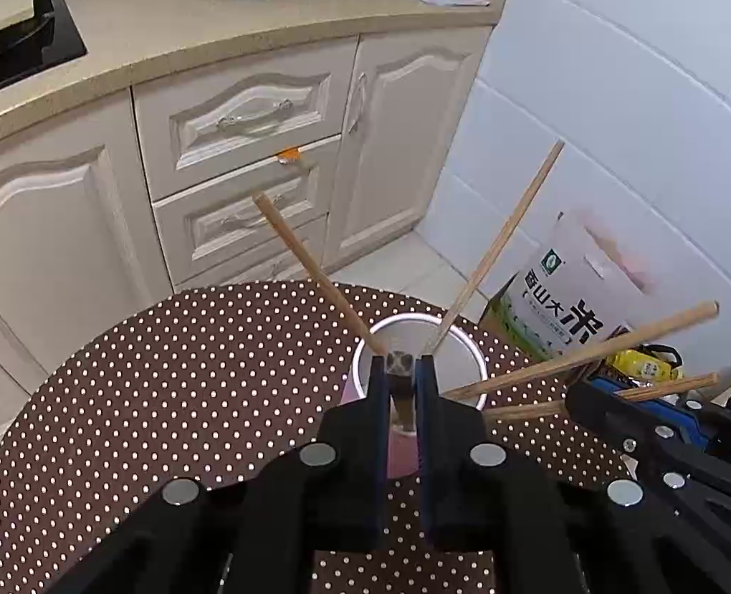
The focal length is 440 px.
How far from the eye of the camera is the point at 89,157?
505 mm

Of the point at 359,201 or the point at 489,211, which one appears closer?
the point at 359,201

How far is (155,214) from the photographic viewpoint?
671mm

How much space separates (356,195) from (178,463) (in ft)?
2.788

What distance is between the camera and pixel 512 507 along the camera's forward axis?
0.064 meters

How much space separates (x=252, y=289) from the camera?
0.390 meters

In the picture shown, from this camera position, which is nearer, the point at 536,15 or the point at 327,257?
the point at 536,15

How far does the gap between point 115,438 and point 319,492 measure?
28.8cm

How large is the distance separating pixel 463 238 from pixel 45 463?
3.972ft

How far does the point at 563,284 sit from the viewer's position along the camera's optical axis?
0.879 m

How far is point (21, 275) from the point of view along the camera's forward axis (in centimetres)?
54.1

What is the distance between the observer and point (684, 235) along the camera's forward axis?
760 millimetres

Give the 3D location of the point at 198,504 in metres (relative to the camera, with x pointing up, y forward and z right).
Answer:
(-0.036, 0.067, -0.029)

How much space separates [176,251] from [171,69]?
36.2 centimetres

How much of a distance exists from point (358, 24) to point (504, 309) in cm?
73.1

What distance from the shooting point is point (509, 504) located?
0.065 m

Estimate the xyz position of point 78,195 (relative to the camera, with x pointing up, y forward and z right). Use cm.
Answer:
(13.5, 53.4, -42.2)

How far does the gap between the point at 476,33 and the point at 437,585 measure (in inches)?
39.75

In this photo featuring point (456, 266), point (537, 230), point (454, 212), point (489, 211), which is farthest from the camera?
point (456, 266)

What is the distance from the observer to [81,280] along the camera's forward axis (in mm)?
645

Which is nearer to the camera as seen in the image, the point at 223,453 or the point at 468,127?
the point at 223,453

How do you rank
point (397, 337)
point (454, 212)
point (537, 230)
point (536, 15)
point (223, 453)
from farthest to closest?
point (454, 212)
point (537, 230)
point (536, 15)
point (223, 453)
point (397, 337)

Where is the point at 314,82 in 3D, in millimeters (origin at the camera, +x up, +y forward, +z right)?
(363, 692, -92)
